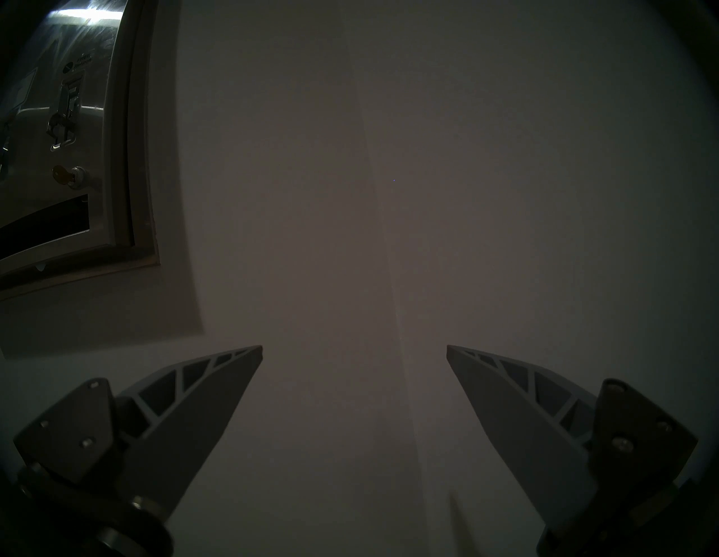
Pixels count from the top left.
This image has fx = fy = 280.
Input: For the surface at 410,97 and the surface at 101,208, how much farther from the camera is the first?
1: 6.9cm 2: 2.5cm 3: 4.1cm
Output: 1
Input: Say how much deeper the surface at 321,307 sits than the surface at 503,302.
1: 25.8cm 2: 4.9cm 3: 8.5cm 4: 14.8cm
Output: 2
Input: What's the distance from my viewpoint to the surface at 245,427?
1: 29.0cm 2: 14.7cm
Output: 1
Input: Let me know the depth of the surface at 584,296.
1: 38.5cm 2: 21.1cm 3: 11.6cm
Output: 2
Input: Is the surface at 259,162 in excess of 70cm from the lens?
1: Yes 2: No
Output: 2
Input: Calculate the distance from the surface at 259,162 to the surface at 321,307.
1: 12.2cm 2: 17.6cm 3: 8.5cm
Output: 2
